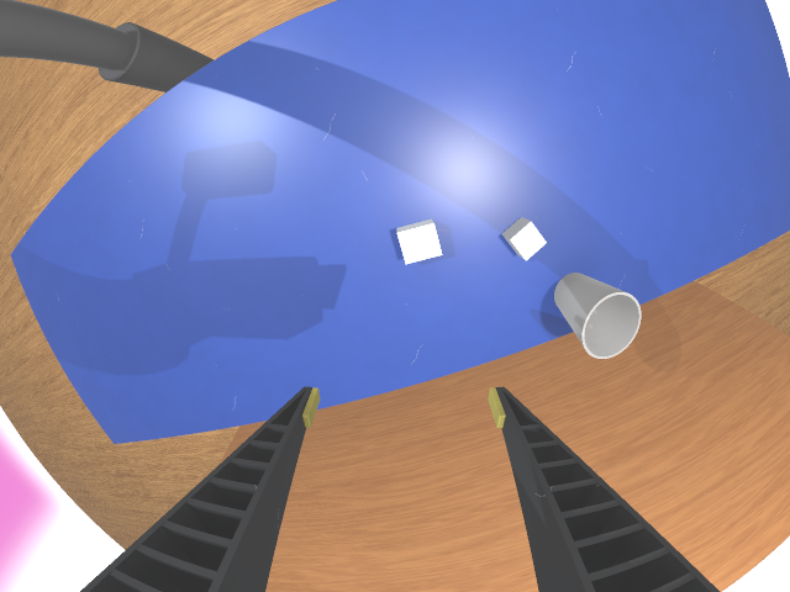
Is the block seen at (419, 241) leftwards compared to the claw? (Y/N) N
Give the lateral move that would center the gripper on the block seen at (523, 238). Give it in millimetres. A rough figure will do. right: 133mm
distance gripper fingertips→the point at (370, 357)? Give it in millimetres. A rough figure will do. 338mm
